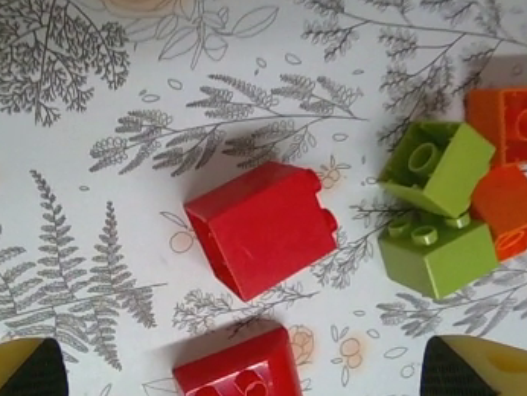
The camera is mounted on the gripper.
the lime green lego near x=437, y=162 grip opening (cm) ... 3.5
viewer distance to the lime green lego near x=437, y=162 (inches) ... 8.9
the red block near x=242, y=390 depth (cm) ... 20.8
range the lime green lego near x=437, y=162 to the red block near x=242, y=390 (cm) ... 11.1
